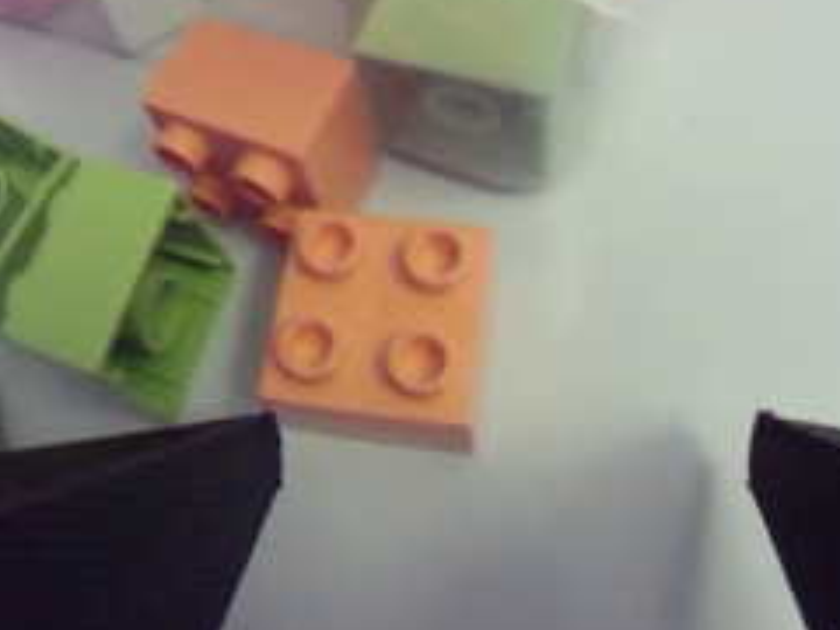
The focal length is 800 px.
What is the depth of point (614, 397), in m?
0.130
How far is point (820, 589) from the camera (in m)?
0.082
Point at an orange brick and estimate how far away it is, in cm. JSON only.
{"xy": [383, 299], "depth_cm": 11.5}
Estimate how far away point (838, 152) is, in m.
0.153
